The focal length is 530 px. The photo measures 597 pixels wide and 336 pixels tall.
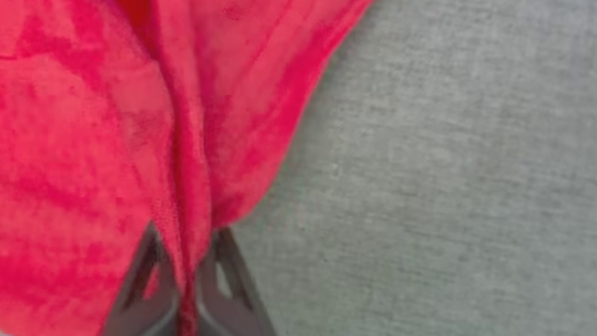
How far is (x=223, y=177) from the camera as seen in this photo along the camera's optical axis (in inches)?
5.11

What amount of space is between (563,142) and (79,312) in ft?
0.433

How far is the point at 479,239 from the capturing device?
0.144 meters

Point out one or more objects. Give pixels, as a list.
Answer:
- red hem (152, 90)

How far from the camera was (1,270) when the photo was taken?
12.9 cm

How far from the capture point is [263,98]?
0.136m

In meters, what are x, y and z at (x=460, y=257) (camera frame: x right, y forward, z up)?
(0.040, 0.143, -0.023)

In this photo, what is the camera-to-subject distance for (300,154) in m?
0.141

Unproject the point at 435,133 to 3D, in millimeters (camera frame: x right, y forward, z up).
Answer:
(34, 145, 9)

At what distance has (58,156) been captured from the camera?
0.130 metres

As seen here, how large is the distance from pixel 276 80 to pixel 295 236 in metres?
0.041

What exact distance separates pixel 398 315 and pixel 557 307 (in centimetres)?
3.9

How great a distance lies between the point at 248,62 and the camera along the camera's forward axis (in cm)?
13.8

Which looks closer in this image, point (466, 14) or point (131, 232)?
point (131, 232)

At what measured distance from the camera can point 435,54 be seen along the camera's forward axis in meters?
0.147
